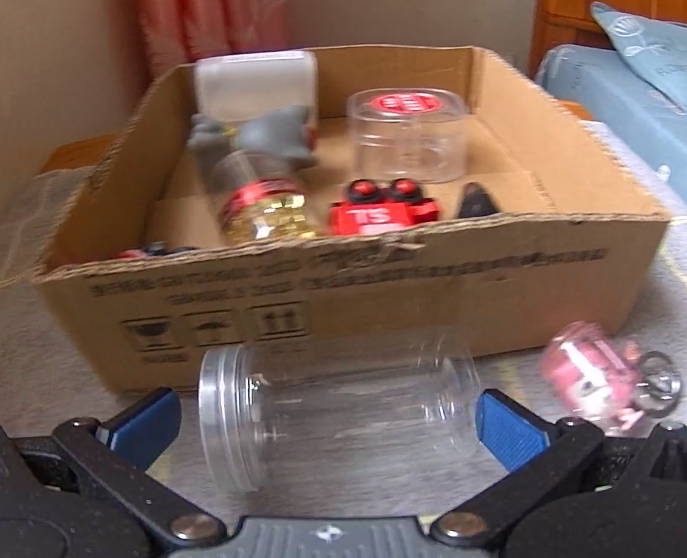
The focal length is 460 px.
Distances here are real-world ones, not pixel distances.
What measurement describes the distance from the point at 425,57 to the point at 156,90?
20.8cm

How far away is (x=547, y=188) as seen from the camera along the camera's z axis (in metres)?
0.261

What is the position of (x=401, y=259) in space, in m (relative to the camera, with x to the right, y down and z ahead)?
(0.019, -0.006, 0.148)

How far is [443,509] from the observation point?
15.3 cm

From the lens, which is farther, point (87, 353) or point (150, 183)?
point (150, 183)

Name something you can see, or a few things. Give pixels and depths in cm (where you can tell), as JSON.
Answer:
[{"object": "clear jar", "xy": [334, 413]}, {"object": "cardboard box", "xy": [364, 297], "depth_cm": 15.7}]

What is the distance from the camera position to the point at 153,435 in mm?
114

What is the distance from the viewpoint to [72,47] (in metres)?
0.401

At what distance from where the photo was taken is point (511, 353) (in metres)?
0.199

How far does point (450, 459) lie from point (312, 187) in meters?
0.178

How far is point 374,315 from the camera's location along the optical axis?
0.537ft

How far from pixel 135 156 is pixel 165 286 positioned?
12.9 centimetres

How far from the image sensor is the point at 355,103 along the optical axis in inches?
10.87

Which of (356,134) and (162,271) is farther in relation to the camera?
(356,134)

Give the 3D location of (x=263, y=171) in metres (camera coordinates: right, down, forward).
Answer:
(-0.038, -0.052, 0.213)

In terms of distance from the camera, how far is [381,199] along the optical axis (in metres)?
0.217

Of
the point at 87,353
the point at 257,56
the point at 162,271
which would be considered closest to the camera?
the point at 162,271

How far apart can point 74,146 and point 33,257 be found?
0.185 m
